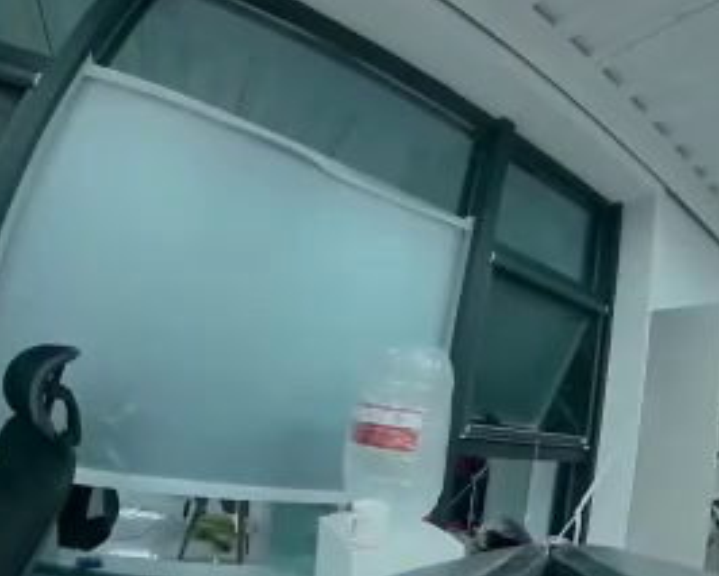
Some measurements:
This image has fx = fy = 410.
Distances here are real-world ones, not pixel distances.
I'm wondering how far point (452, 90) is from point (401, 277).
Approximately 0.9 m.
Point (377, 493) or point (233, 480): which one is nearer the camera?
Point (377, 493).
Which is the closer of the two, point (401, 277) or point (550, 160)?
Point (401, 277).
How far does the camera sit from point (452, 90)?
Approximately 1.8 m.
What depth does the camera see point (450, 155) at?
Approximately 1.9 m.
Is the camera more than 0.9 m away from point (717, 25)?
Yes.
